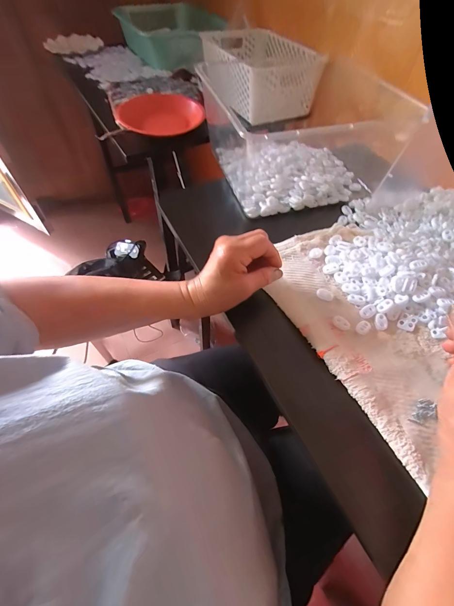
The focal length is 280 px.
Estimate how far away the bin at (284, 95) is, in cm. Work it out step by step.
Opposite edges: (204, 109), (427, 109)
Actual size ≈ 43.3 cm
Apparent size = 427 − 204 = 223 px
Distance = focal length × actual size / apparent size = 280 × 43.3 / 223 = 54.4 cm
